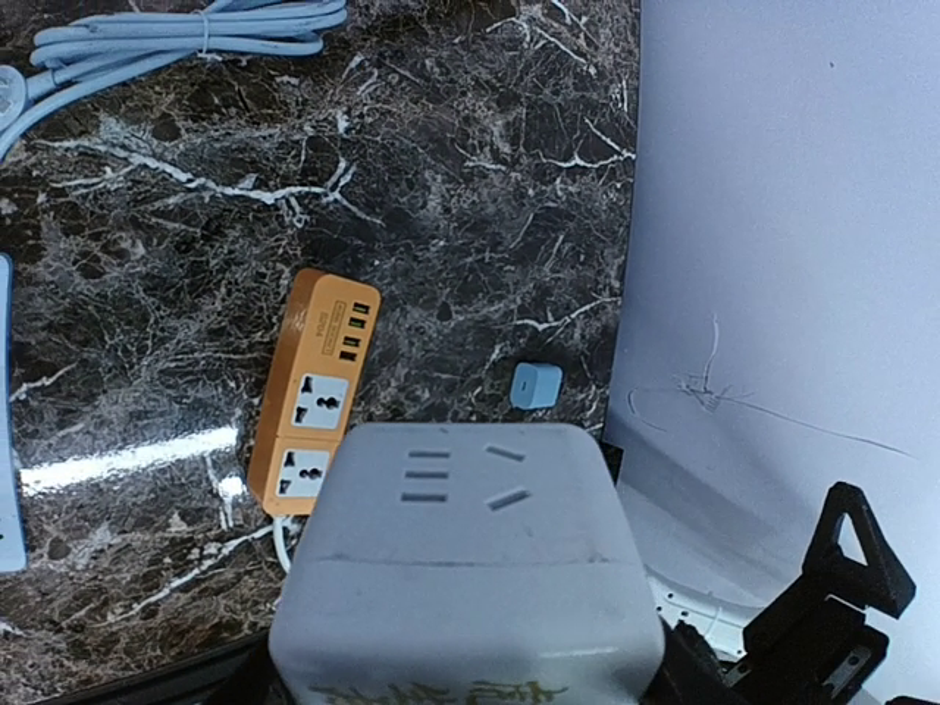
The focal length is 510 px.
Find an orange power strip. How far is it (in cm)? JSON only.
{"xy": [331, 315], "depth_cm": 29.7}
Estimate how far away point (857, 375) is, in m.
0.46
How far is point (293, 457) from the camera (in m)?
0.30
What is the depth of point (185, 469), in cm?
28.3
